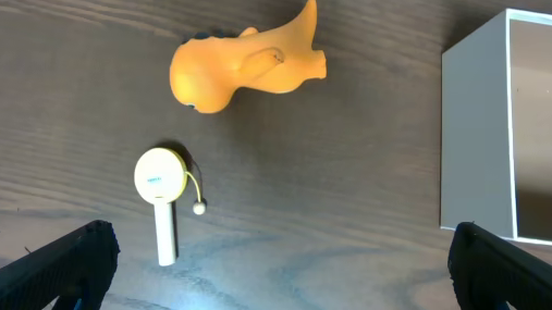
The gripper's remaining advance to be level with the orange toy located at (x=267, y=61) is 21 cm.
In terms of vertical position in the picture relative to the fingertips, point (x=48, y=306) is further down.
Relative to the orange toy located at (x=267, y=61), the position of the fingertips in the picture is lower.
